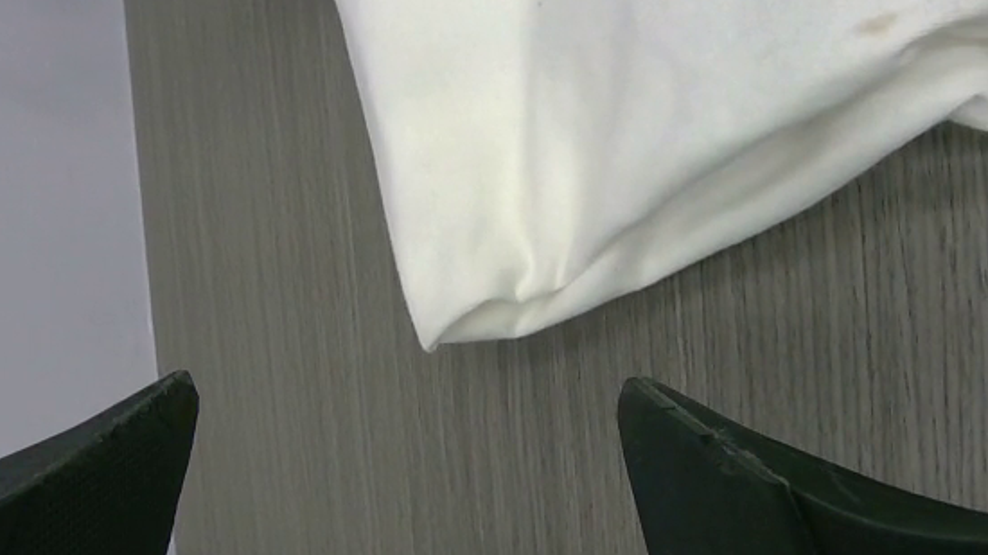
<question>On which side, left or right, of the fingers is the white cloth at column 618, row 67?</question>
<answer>With the gripper as reference, the white cloth at column 618, row 67 sits to the right.</answer>
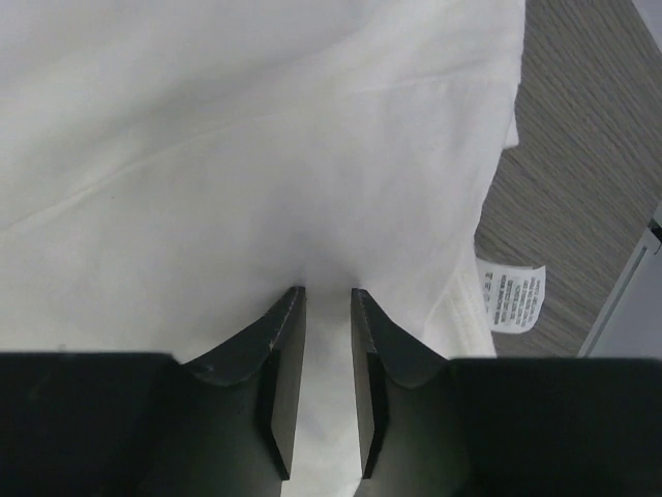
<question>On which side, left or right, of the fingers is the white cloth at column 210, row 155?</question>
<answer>With the gripper as reference, the white cloth at column 210, row 155 sits to the left.</answer>
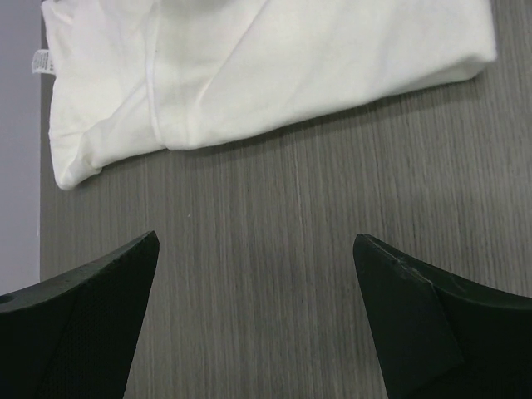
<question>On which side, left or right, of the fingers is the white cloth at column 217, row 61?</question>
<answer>With the gripper as reference, the white cloth at column 217, row 61 sits to the left.</answer>
